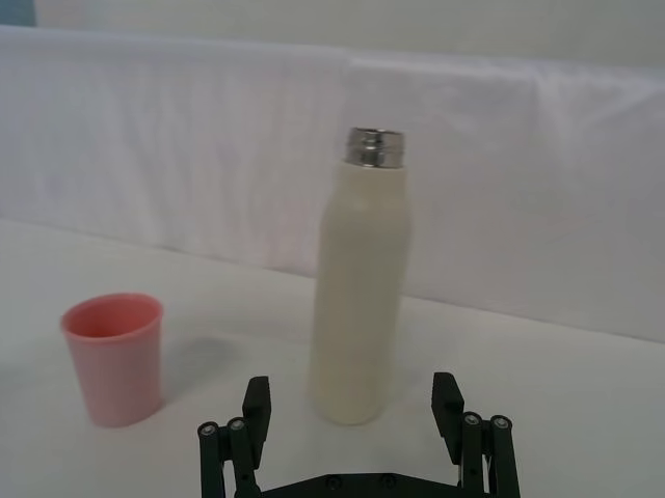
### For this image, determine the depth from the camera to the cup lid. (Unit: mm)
263 millimetres

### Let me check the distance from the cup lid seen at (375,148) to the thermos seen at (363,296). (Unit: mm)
100 millimetres

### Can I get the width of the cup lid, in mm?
24 millimetres

